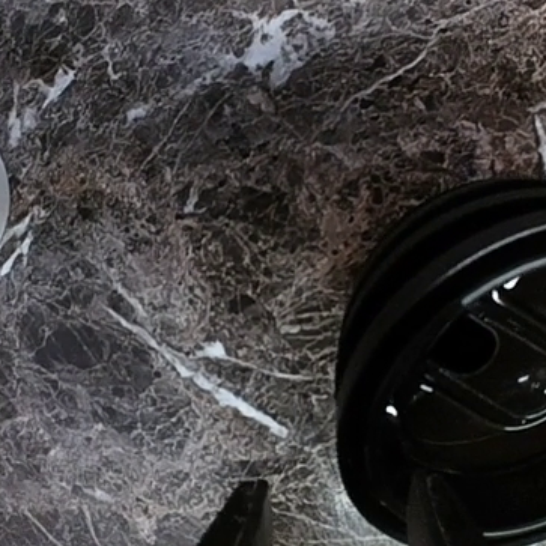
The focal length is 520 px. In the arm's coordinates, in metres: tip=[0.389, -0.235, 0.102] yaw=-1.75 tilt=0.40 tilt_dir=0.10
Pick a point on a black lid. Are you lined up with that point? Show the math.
Black lid: pixel (530, 331)
Spot straight below the gripper: (344, 485)
Gap right in the picture ≈ 0.042 m
Gap up in the picture ≈ 0.029 m
Picture right, in the arm's axes = (cos(yaw), sin(yaw)) = (cos(-1.75), sin(-1.75)) = (-0.178, -0.984)
Picture up, in the arm's axes = (-sin(yaw), cos(yaw)) = (0.984, -0.178)
Move = gap right * picture right + gap up * picture up = 0.042 * (-0.178, -0.984) + 0.029 * (0.984, -0.178) = (0.021, -0.046) m
Target = tip + move = (0.389, -0.235) + (0.021, -0.046) = (0.410, -0.281) m
Length of the move = sqrt(0.021^2 + (-0.046)^2) = 0.051 m
Lined up (within 0.02 m)? 0.051 >= 0.02, so no
